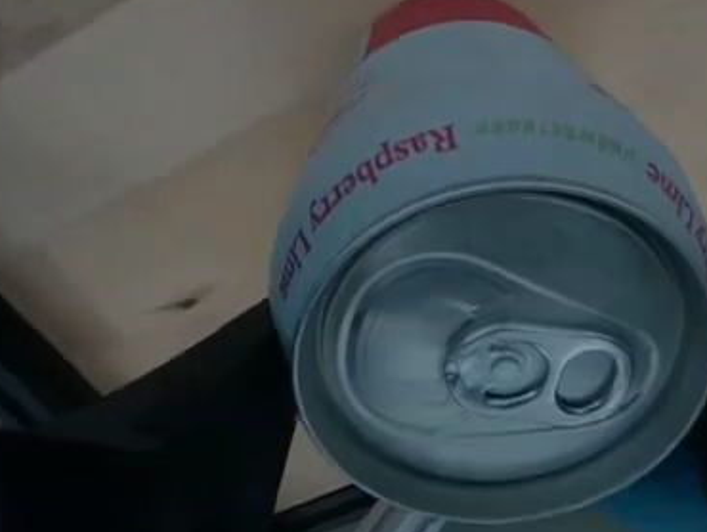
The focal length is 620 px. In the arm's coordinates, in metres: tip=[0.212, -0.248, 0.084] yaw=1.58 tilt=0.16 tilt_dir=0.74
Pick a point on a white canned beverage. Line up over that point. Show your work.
White canned beverage: pixel (495, 310)
Spot straight below the gripper: (491, 328)
Gap right in the image ≈ -0.005 m
Gap up in the image ≈ 0.021 m
Image right, in the arm's axes = (cos(yaw), sin(yaw)) = (cos(1.58), sin(1.58)) = (-0.009, 1.000)
Image up, in the arm's axes = (-sin(yaw), cos(yaw)) = (-1.000, -0.009)
Move = gap right × image right + gap up × image up = -0.005 × (-0.009, 1.000) + 0.021 × (-1.000, -0.009) = (-0.021, -0.005) m
New position = tip + move = (0.212, -0.248) + (-0.021, -0.005) = (0.191, -0.253) m
Length of the move = √((-0.021)² + (-0.005)²) = 0.022 m
Lined up already (within 0.02 m)? 0.022 ≥ 0.02, so no
